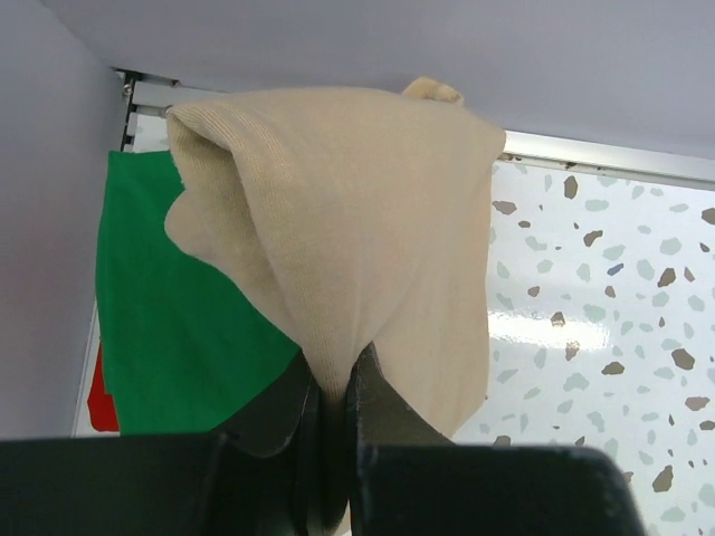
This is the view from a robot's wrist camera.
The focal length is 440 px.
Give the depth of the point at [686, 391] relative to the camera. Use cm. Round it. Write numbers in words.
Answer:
thirty-seven centimetres
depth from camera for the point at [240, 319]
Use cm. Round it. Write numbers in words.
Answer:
twenty-nine centimetres
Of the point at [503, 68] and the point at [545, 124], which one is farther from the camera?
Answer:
the point at [545, 124]
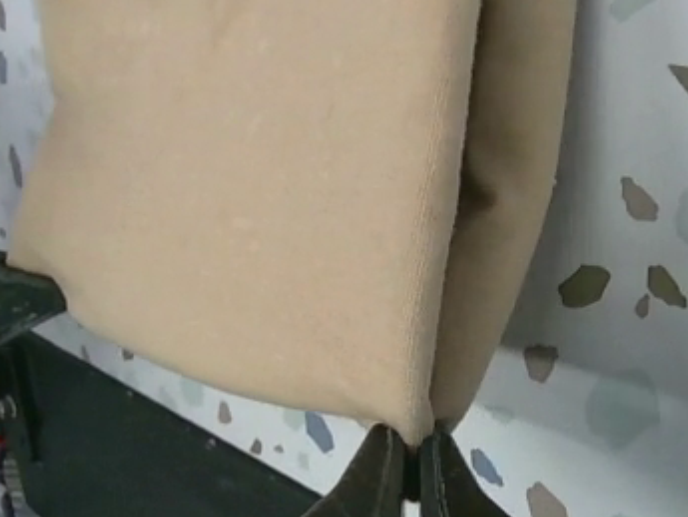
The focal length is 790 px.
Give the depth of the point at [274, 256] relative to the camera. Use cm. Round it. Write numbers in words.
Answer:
twenty-one centimetres
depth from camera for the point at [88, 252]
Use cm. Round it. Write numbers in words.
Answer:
twenty-eight centimetres
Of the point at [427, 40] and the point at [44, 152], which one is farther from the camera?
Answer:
the point at [44, 152]
